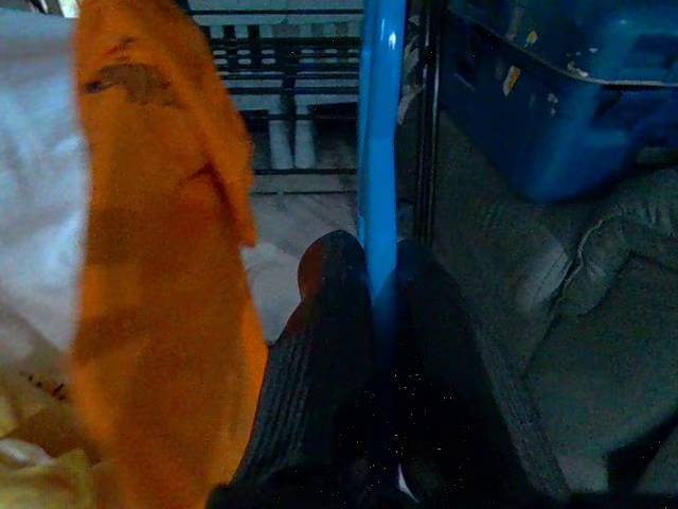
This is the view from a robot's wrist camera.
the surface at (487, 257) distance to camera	66.4 centimetres
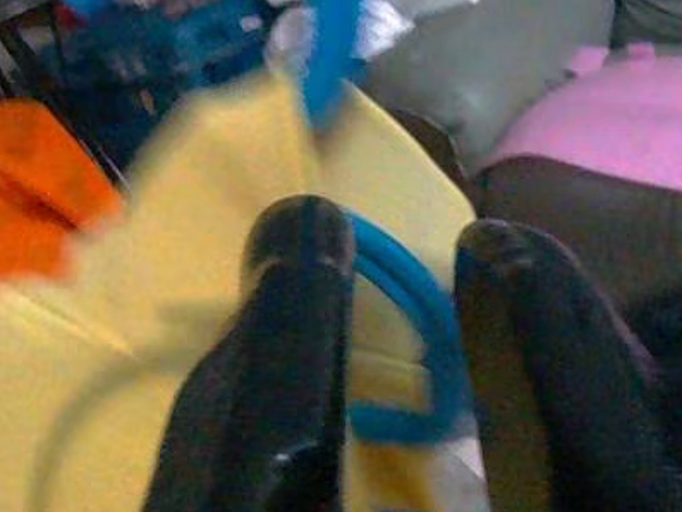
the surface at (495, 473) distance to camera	8.1 centimetres
